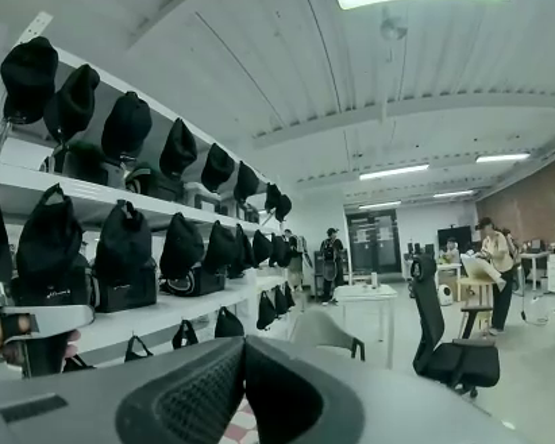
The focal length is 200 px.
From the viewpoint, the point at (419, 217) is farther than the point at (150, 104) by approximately 400 centimetres.
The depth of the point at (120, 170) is 66 centimetres.
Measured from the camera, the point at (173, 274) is 66 centimetres away.
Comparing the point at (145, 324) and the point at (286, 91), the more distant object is the point at (286, 91).
